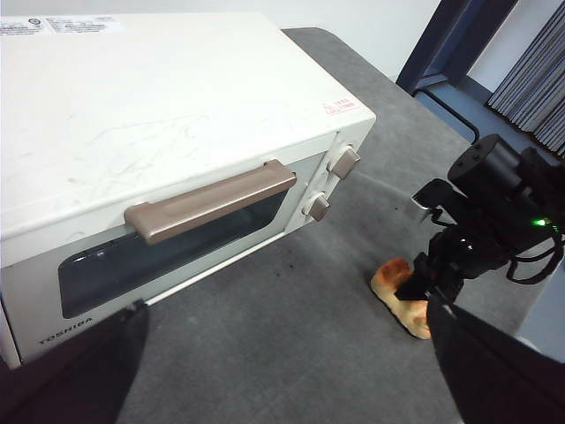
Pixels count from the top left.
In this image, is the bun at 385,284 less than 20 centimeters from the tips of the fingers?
nope
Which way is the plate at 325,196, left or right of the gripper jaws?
not in the image
